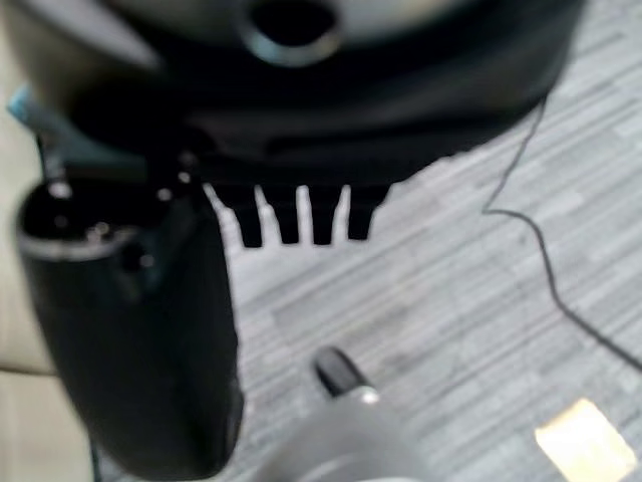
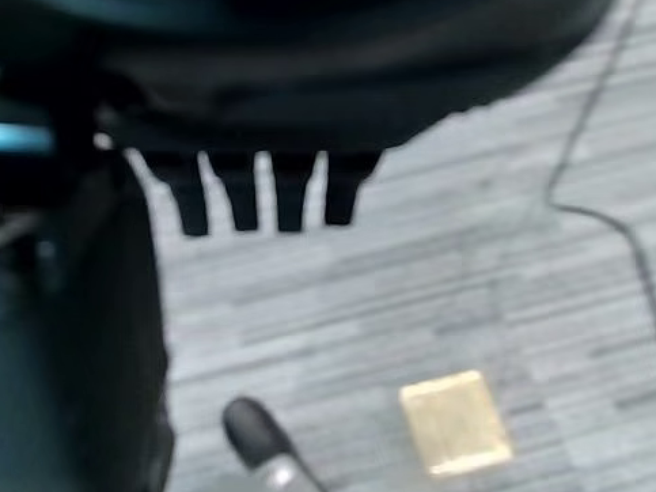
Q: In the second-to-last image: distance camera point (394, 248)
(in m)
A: 0.686m
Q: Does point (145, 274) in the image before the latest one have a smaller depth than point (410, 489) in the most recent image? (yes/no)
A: yes
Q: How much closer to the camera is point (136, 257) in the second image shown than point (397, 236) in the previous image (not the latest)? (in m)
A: 0.617m
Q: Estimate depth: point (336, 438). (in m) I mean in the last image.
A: 0.577m
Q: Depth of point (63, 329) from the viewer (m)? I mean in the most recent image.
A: 0.068m
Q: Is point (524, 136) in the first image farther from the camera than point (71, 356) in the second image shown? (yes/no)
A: yes
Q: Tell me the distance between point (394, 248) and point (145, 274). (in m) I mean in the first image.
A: 0.652m
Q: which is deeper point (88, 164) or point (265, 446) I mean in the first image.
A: point (265, 446)
